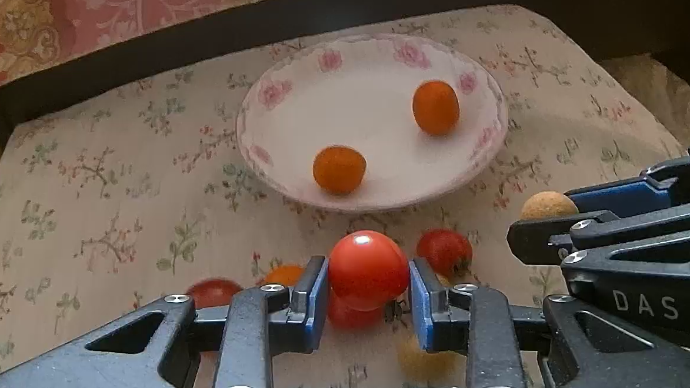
[request] Would nudging the camera leftward bring the large tomato @ <207, 293> closer to the middle of the view?
[reply] yes
[request] In this frame rotated by 180 degrees, is the large tomato @ <207, 293> to the right or left of the red cherry tomato @ <367, 269>?
[reply] right
[request] If both were identical tools, which would look smaller to this wrist camera, the red cherry tomato @ <367, 269> or the orange fruit @ <433, 102>?
[reply] the orange fruit
[request] With y pointing up, when moving the mouse from the orange fruit @ <433, 102> to the large tomato @ <207, 293>, is the vertical offset negative or positive?
[reply] negative
